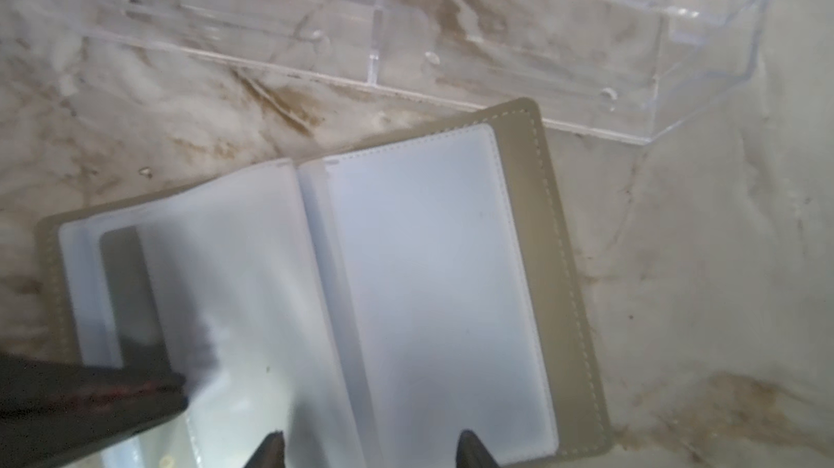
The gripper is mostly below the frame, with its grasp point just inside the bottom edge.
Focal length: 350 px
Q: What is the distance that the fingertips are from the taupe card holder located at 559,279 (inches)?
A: I estimate 3.1 in.
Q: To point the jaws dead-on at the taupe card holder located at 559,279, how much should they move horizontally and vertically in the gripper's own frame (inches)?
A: It's 2.4 in right and 1.1 in up in the gripper's frame.
